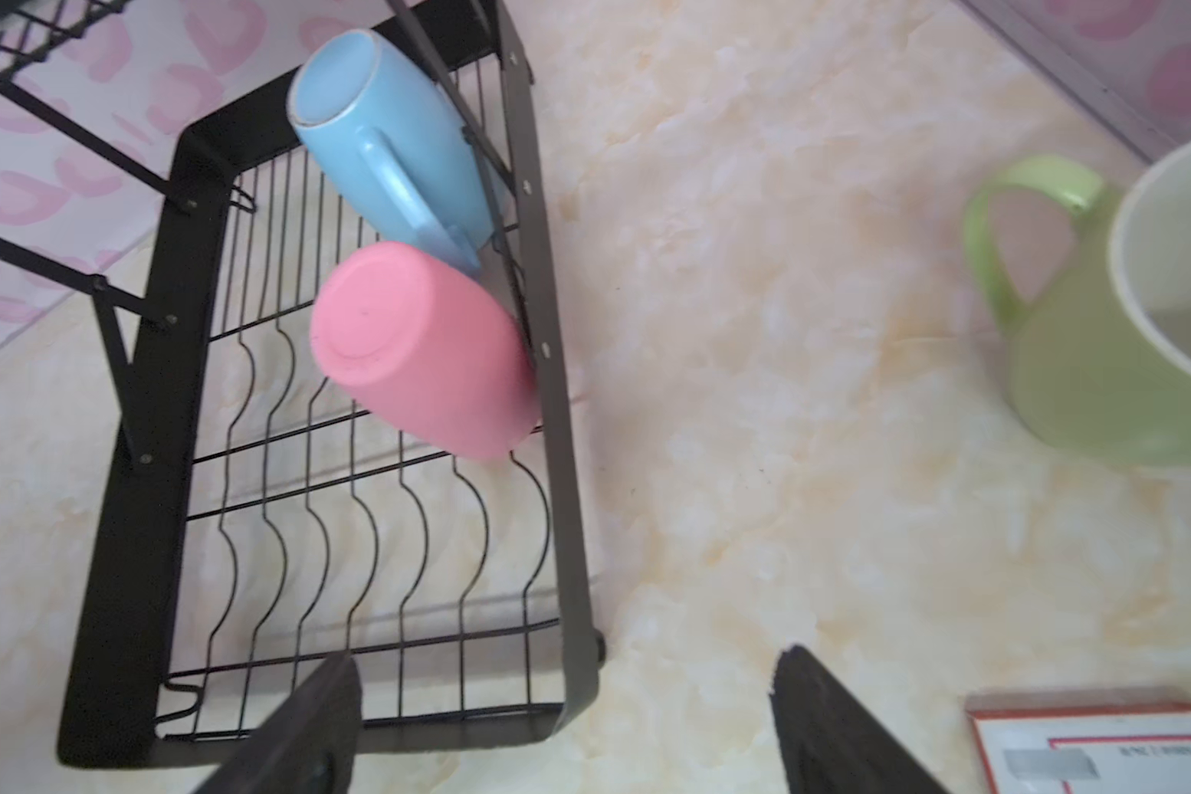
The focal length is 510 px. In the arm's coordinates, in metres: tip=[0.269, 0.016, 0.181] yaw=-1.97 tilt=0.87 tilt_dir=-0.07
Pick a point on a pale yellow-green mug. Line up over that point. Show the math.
Pale yellow-green mug: pixel (1144, 340)
Going straight down, the gripper lands at: (689, 623)
Error right in the image ≈ 0.139 m
Error up in the image ≈ 0.075 m
Image right, in the arm's axes = (cos(yaw), sin(yaw)) = (cos(-1.97), sin(-1.97)) = (-0.389, -0.921)
Image up, in the arm's axes = (-sin(yaw), cos(yaw)) = (0.921, -0.389)
Move = error right × image right + error up × image up = 0.139 × (-0.389, -0.921) + 0.075 × (0.921, -0.389) = (0.015, -0.157) m
New position = tip + move = (0.269, 0.016) + (0.015, -0.157) = (0.284, -0.141) m
Length of the move = √(0.015² + (-0.157)²) = 0.158 m
Lined up to begin with (within 0.02 m)? 0.158 ≥ 0.02, so no
